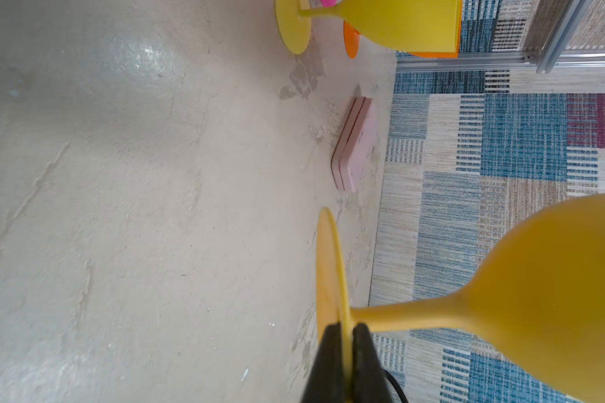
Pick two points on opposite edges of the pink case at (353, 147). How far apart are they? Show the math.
Actual size ≈ 16.1 cm
Edge pixels: (339, 189), (371, 98)
Size in the image = √((371 - 339)² + (189 - 98)²) = 96 px
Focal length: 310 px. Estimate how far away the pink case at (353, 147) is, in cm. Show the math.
Depth = focal length × actual size / size in the image = 310 × 16.1 / 96 = 52.0 cm
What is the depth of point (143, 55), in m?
0.179
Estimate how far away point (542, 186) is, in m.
0.750
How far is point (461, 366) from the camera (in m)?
0.733
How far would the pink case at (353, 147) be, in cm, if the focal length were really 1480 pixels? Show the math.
Depth = focal length × actual size / size in the image = 1480 × 16.1 / 96 = 248.2 cm
